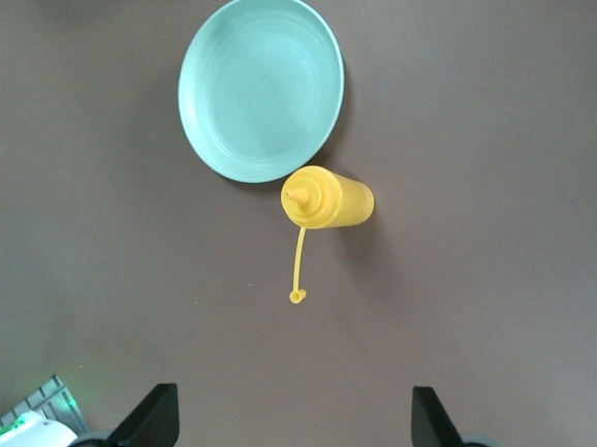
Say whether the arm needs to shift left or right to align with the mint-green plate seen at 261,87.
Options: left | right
left

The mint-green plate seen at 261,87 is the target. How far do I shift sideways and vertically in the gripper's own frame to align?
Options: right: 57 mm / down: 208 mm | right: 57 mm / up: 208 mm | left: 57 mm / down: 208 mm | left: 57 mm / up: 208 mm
left: 57 mm / up: 208 mm

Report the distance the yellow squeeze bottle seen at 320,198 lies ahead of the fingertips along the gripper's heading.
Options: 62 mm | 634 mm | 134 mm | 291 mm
134 mm

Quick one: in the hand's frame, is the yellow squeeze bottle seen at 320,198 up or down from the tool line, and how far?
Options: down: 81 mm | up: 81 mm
up: 81 mm

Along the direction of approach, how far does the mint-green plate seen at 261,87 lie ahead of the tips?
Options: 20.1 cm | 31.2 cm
31.2 cm

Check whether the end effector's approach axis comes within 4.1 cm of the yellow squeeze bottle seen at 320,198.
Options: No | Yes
No

